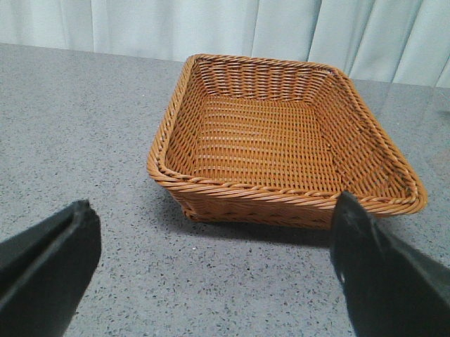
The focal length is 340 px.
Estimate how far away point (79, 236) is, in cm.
8.8
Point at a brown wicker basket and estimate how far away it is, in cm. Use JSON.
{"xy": [261, 140], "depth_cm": 44.9}
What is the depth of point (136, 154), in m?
0.41
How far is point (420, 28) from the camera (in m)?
0.67
